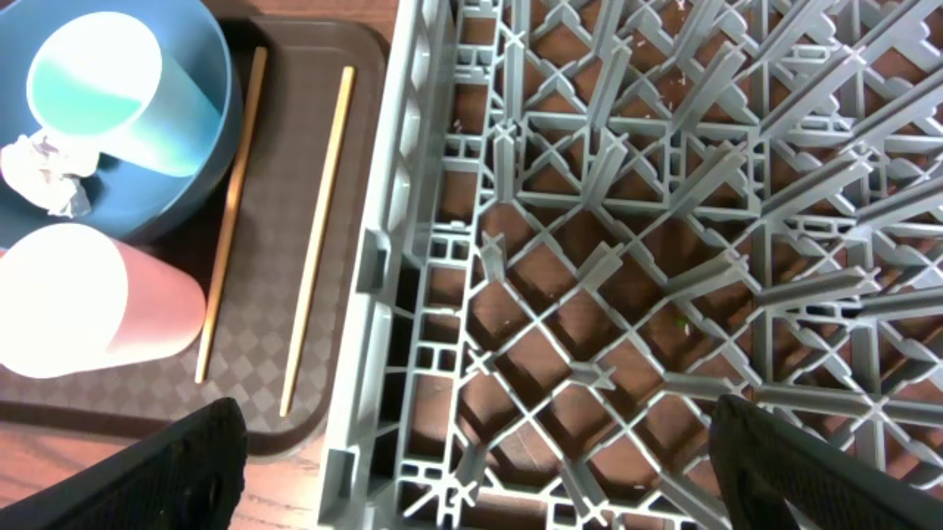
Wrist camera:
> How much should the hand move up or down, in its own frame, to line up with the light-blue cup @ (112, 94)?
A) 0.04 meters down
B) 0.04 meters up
B
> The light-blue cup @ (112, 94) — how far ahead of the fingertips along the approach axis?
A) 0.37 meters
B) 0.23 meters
B
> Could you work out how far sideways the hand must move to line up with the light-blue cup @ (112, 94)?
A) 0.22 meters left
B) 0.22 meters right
A
